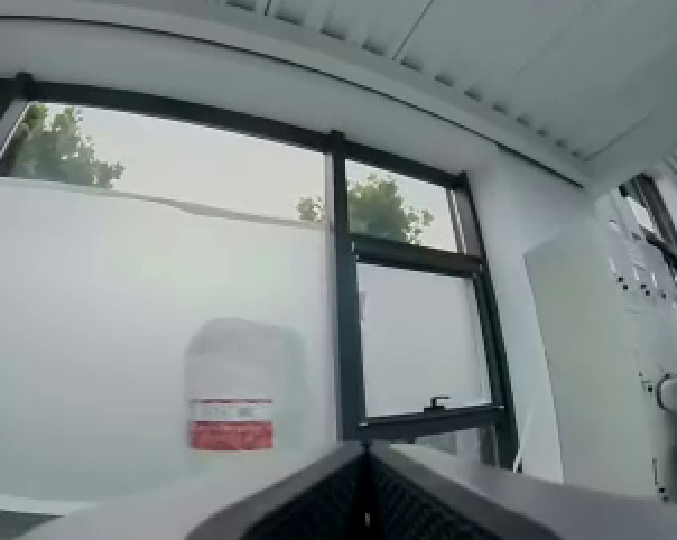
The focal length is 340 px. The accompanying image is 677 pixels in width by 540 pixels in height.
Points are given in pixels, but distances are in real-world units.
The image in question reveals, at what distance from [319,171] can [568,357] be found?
155.3 cm

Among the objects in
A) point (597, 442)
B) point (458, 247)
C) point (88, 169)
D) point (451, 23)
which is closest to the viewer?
point (597, 442)

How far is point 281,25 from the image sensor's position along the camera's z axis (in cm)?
147.0

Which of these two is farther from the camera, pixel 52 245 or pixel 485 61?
pixel 485 61

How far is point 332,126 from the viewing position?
1819 mm

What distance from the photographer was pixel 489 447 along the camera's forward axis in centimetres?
156.5

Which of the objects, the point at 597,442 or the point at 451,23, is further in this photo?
the point at 451,23

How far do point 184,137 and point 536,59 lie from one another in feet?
6.607

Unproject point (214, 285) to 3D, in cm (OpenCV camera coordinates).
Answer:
(-50.3, 6.1, 133.3)

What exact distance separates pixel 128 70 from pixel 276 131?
80.5cm

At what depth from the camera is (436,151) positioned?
200.1 centimetres

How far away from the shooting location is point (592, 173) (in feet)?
7.757

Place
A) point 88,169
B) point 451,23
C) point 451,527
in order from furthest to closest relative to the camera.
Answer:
1. point 451,23
2. point 88,169
3. point 451,527

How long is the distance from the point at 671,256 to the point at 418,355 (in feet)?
16.497

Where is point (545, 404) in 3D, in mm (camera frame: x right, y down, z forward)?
(984, 640, 1381)

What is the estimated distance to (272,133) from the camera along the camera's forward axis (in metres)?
1.730

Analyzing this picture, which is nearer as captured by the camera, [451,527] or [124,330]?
[451,527]

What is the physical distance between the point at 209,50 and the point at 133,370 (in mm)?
1427

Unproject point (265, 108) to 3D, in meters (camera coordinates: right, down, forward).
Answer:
(-0.386, -0.847, 1.679)

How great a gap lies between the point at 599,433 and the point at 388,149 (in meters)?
1.850

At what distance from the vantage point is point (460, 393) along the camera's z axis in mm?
1562

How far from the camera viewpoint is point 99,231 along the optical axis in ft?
4.048

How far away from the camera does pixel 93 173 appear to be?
131.6 centimetres
